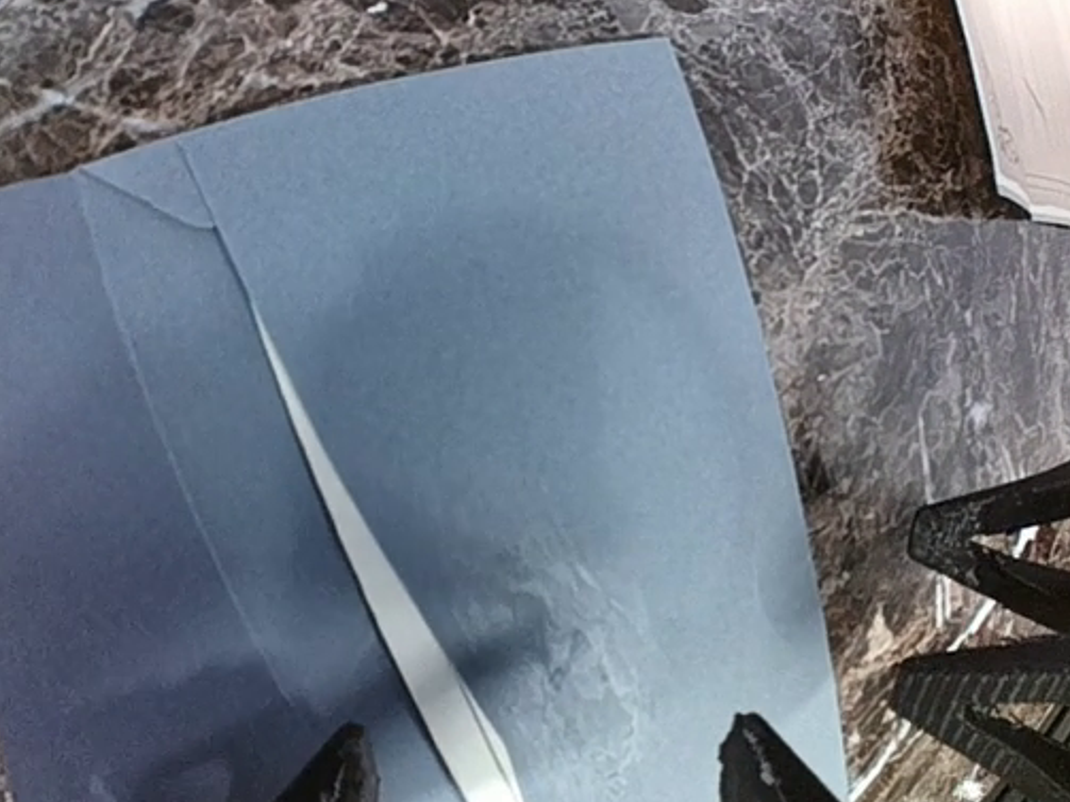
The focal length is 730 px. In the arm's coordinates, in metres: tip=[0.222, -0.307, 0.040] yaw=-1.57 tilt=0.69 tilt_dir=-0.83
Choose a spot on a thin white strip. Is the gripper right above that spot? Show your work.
Thin white strip: pixel (464, 739)
Going straight down, the gripper lands at: (476, 697)
Error right in the picture ≈ -0.002 m
Error up in the picture ≈ -0.008 m
Picture right, in the arm's axes = (cos(yaw), sin(yaw)) = (cos(-1.57), sin(-1.57)) = (0.001, -1.000)
Picture up, in the arm's axes = (-sin(yaw), cos(yaw)) = (1.000, 0.001)
Move = error right × picture right + error up × picture up = -0.002 × (0.001, -1.000) + (-0.008) × (1.000, 0.001) = (-0.008, 0.002) m
Goal = tip + move = (0.222, -0.307) + (-0.008, 0.002) = (0.214, -0.305) m
Distance to move = √((-0.008)² + 0.002²) = 0.008 m
Lined up (within 0.02 m)? 0.008 < 0.02, so yes
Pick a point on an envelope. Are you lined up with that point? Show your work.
Envelope: pixel (460, 281)
Going straight down, the gripper lands at: (476, 697)
Error right in the picture ≈ -0.001 m
Error up in the picture ≈ 0.068 m
Picture right, in the arm's axes = (cos(yaw), sin(yaw)) = (cos(-1.57), sin(-1.57)) = (0.001, -1.000)
Picture up, in the arm's axes = (-sin(yaw), cos(yaw)) = (1.000, 0.001)
Move = error right × picture right + error up × picture up = -0.001 × (0.001, -1.000) + 0.068 × (1.000, 0.001) = (0.068, 0.001) m
Goal = tip + move = (0.222, -0.307) + (0.068, 0.001) = (0.290, -0.306) m
Distance to move = √(0.068² + 0.001²) = 0.068 m
Lined up (within 0.02 m)? 0.068 ≥ 0.02, so no
